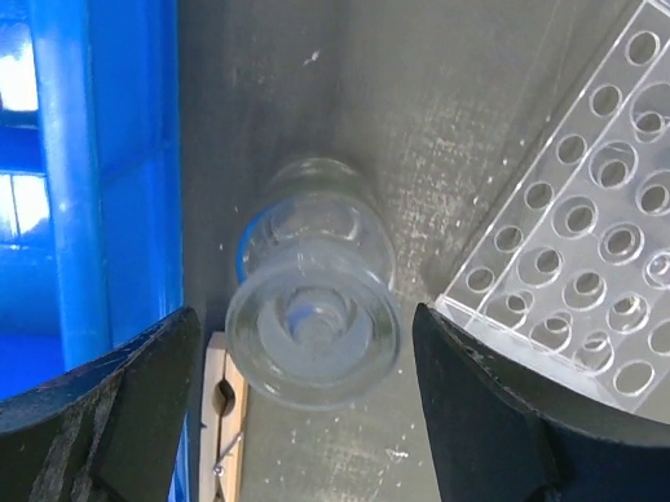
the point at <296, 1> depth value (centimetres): 16.6
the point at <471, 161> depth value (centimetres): 18.7
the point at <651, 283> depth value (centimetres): 17.4
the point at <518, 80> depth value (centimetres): 17.7
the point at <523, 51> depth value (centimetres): 17.4
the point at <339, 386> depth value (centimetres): 11.2
